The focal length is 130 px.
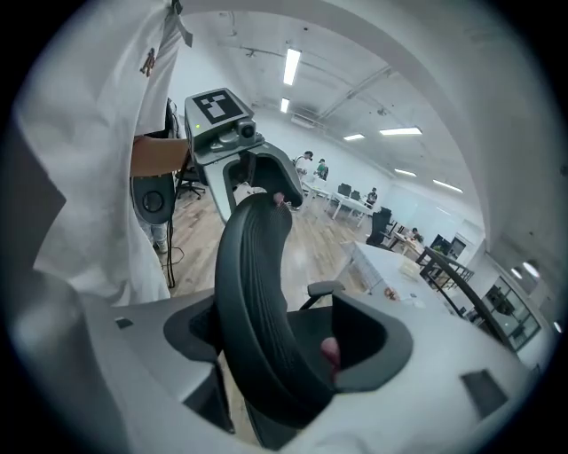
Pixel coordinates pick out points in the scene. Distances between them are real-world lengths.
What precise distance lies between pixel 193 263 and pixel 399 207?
25.421 ft

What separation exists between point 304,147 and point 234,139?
243.91 inches

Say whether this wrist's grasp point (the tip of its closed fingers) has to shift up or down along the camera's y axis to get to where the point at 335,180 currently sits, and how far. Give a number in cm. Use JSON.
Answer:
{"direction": "up", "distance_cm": 208.2}

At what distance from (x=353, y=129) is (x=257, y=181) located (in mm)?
6672

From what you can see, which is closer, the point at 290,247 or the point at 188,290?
the point at 188,290

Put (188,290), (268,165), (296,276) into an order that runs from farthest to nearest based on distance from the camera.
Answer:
(296,276) > (188,290) > (268,165)

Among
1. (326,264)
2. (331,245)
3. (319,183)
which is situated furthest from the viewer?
(319,183)

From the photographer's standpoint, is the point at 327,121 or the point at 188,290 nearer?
the point at 188,290

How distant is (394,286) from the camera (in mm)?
730

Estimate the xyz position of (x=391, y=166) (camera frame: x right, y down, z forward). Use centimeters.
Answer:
(560.8, -295.4, 544.3)

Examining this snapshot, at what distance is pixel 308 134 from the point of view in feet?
16.796

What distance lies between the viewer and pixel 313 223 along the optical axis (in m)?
3.402

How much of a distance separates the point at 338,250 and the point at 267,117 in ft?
19.299

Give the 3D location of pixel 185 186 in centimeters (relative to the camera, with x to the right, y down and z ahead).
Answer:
(-212.1, -81.0, 250.2)

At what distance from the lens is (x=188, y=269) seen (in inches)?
46.49

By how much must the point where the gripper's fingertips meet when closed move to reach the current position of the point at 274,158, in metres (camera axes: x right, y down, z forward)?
(-0.005, -0.146, 0.073)

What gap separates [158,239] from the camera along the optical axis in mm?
1202

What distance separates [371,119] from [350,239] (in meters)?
4.141

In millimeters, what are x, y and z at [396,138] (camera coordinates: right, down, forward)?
(4200, -3146, 3557)

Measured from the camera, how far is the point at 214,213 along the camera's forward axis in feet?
7.414

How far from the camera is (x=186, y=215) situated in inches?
75.71

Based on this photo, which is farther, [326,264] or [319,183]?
[319,183]

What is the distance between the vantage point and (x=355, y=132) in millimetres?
4770

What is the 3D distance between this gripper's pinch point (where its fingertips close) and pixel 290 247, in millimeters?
2077

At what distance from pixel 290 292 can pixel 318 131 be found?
6.169 metres

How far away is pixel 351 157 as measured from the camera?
5.454 m

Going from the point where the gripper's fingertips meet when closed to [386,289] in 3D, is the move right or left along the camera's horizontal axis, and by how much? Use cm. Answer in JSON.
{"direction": "right", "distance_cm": 71.1}
